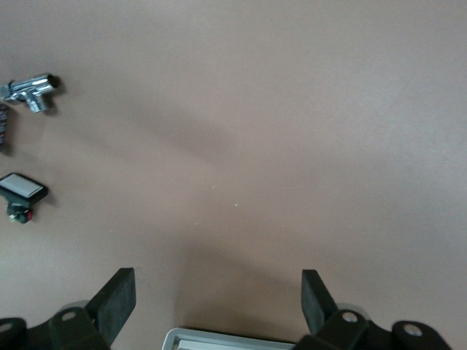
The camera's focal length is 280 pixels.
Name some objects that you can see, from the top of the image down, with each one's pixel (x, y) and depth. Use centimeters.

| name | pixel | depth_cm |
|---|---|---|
| chrome metal pipe fitting | [31, 91] | 30.6 |
| small black electronic device | [21, 192] | 34.2 |

